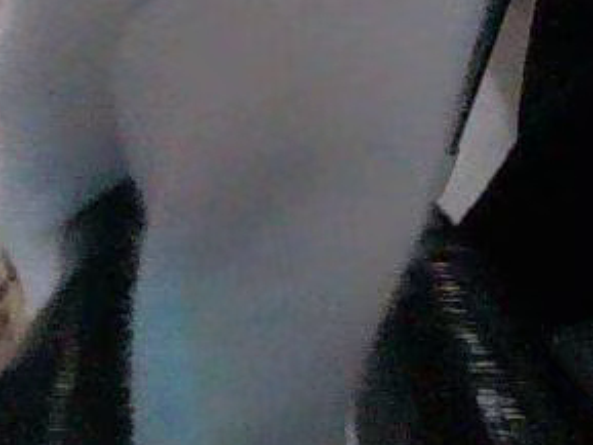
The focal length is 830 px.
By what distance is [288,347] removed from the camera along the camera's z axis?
0.203ft

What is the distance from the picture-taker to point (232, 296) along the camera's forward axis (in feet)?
0.20

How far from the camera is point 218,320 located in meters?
0.06

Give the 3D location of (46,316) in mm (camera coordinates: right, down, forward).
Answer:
(-19, 7, 61)

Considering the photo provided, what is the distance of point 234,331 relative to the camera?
61 millimetres

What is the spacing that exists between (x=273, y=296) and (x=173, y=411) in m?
0.01

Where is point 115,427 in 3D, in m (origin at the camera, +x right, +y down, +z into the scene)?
(-0.012, 0.014, 0.056)

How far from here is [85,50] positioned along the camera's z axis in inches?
2.67

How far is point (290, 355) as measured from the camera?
62 millimetres

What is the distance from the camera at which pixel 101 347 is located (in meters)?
0.06

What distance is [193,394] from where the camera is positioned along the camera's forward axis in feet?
0.20

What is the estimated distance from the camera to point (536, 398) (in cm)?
6.4

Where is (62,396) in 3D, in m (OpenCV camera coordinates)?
(-0.016, 0.012, 0.056)
